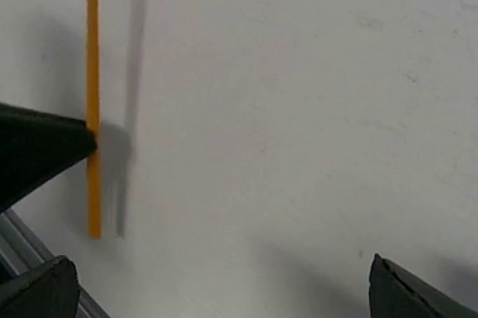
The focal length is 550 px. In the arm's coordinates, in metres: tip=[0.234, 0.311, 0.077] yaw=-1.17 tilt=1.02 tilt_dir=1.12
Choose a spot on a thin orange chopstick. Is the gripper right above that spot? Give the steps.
Thin orange chopstick: at (95, 219)
Going straight down, the gripper lands at: (362, 234)
Error right in the image ≈ -0.179 m
Error up in the image ≈ -0.023 m, after correcting for the viewing angle (in raw pixels, the point is above the landing spot)
Image right, in the arm's axes = (cos(yaw), sin(yaw)) = (cos(-1.17), sin(-1.17)) = (0.390, -0.921)
Image up, in the arm's axes = (-sin(yaw), cos(yaw)) = (0.921, 0.390)
Move = error right × image right + error up × image up = -0.179 × (0.390, -0.921) + (-0.023) × (0.921, 0.390) = (-0.091, 0.156) m
Target = tip + move = (0.234, 0.311) + (-0.091, 0.156) = (0.143, 0.467) m
Distance to move = √((-0.091)² + 0.156²) = 0.181 m
Lined up (within 0.02 m)? 0.181 ≥ 0.02, so no
